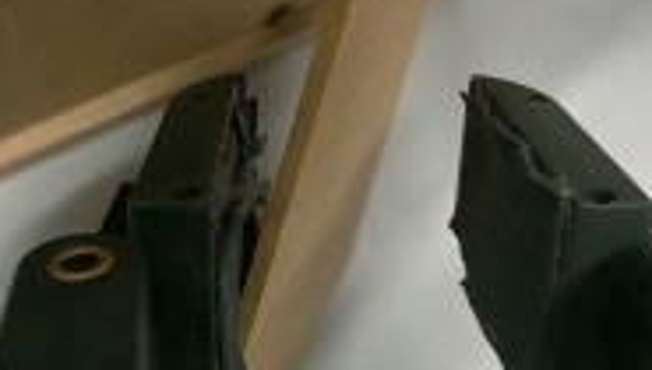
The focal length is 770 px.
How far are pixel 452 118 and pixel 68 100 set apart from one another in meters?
0.08

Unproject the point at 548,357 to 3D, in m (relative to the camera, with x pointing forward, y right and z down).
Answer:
(0.081, 0.022, 0.017)

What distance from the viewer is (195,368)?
8.0cm

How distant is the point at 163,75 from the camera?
0.15 metres

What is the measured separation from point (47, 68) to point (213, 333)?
6.5cm

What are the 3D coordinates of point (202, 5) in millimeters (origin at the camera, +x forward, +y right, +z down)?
(135, -22, -33)

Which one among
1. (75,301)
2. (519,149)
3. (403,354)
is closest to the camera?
(75,301)

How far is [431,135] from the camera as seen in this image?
159 millimetres

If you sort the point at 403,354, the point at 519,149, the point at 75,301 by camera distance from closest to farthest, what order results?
the point at 75,301 → the point at 519,149 → the point at 403,354

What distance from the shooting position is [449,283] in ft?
0.47

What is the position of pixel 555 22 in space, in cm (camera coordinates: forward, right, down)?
(18.0, 5.4, -3.8)

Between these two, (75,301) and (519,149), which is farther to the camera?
(519,149)

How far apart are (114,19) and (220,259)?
0.06m

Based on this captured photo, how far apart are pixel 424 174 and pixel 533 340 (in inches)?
2.91

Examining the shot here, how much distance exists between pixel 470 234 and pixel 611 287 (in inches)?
1.06

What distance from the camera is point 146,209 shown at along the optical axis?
7.5 cm

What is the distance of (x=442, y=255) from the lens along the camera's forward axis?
5.80 inches

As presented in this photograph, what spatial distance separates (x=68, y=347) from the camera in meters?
0.06

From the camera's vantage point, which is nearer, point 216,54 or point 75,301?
point 75,301

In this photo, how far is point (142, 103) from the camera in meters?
0.15

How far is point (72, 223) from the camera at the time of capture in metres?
0.13

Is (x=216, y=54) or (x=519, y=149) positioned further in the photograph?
(x=216, y=54)

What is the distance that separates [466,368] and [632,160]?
0.06 m
